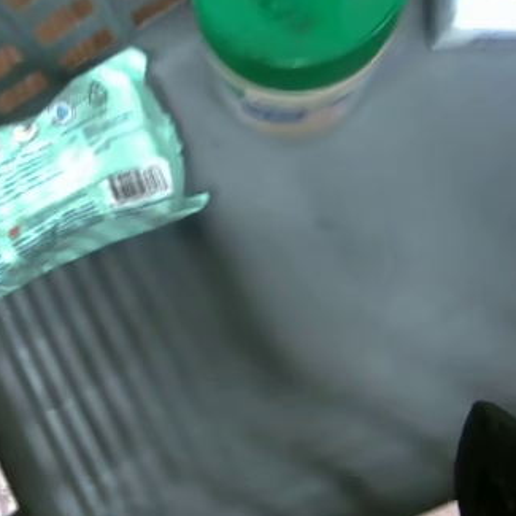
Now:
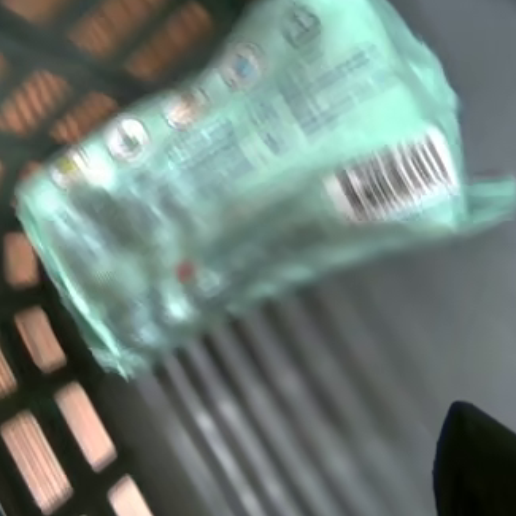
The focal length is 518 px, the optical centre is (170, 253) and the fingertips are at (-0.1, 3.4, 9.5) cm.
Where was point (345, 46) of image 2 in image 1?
[118, 109]
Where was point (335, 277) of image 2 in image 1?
[110, 247]
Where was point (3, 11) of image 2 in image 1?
out of view
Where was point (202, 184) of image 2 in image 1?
[30, 179]
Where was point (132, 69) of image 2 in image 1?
out of view
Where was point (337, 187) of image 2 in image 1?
[107, 186]
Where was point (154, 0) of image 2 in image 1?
[13, 66]
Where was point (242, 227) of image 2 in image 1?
[52, 207]
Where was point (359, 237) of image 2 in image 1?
[119, 217]
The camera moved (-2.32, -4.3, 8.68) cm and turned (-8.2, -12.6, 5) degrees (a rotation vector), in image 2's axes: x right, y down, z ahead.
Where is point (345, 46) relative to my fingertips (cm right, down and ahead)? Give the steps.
Match in image 1: (118, 109)
Lens distortion: small
Corrected for the turn = (118, 109) rotated by (8.2, 12.6, -5) degrees = (216, 26)
Disparity in x = 216 - 345 = -129 px
Pixels from centre = 216 - 170 = 46 px
Depth = (focal length · move right - pixels from centre · move ahead) / disparity = (518 · (-2.32) - 46 · 8.68) / (-129) = (-1201.76 - 399.28) / (-129) = -1601.04 / (-129) = 12.4 cm
Right of the camera = (x - centre x) · depth / focal length = (345 - 170) · 12.4 / 518 = 4.2 cm
Down from the camera = (y - centre y) · depth / focal length = (46 - 253) · 12.4 / 518 = -5.0 cm
Offset = (right, down, depth) - fingertips = (4.2, -5.0, 12.4) - (-0.1, 3.4, 9.5) = (4.3, -8.4, 2.9) cm
Between the fingers? no
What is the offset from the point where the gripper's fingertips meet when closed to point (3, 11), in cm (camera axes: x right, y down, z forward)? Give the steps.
Match in image 1: out of view, so can't triangulate
Depth by eye ≈ 10.2 cm
Right of the camera = (x - centre x) · depth / focal length = (3 - 170) · 10.2 / 518 = -3.3 cm
Down from the camera = (y - centre y) · depth / focal length = (11 - 253) · 10.2 / 518 = -4.8 cm
Offset = (right, down, depth) - fingertips = (-3.3, -4.8, 10.2) - (-0.1, 3.4, 9.5) = (-3.2, -8.2, 0.7) cm
Between the fingers? no
